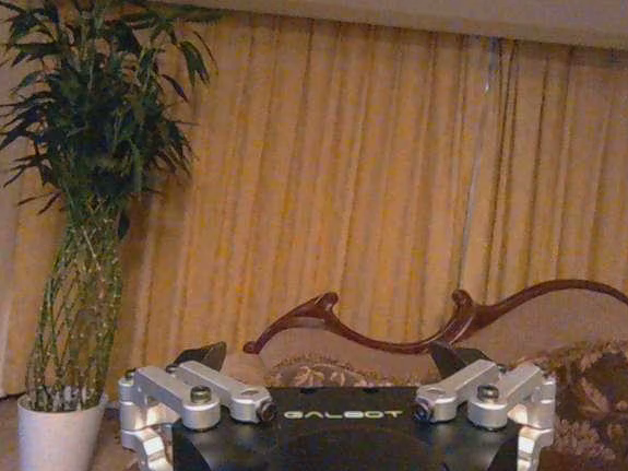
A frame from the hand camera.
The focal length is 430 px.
1. Range to point [275, 37]? A rough figure will do.
2.4 meters
2. Range to point [106, 357]? A rough figure will do.
1.8 meters
3. Range to point [12, 302]? A rough figure will do.
2.4 meters
4. Range to point [169, 244]? A rough figure will do.
2.4 meters
5. Range to point [78, 248]? A rough figure will do.
1.7 meters
